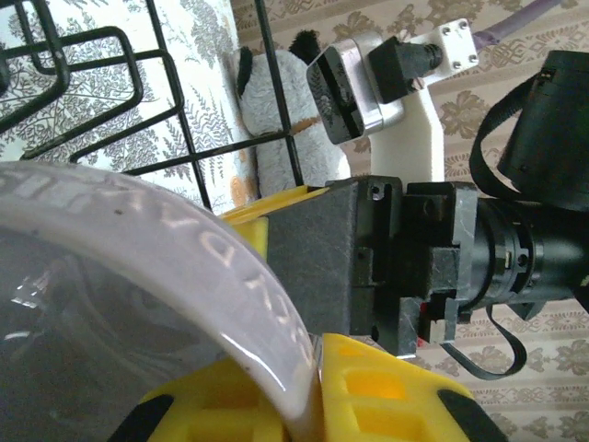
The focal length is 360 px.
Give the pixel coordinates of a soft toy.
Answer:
(277, 121)

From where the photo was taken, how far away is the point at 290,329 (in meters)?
0.071

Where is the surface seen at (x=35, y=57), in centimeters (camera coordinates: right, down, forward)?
(-13.4, -8.3, 18.1)

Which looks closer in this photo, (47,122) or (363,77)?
(363,77)

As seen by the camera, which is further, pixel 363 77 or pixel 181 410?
pixel 363 77

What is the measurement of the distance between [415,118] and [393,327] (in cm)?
8.8

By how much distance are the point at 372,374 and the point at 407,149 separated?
11.6cm

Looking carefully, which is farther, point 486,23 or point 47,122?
point 486,23

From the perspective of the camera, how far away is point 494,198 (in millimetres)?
182

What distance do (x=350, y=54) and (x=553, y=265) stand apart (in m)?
0.137

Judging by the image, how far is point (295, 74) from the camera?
1.391 ft

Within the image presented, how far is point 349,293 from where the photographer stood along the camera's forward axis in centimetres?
13.1

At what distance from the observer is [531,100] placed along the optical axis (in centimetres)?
16.0

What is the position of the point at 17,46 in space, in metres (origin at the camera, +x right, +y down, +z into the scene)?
(-0.136, -0.085, 0.173)

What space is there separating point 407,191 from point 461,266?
0.040 meters

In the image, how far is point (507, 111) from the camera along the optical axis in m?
0.175

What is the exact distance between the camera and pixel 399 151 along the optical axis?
16.6 cm

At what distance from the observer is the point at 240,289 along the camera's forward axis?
6.5 cm
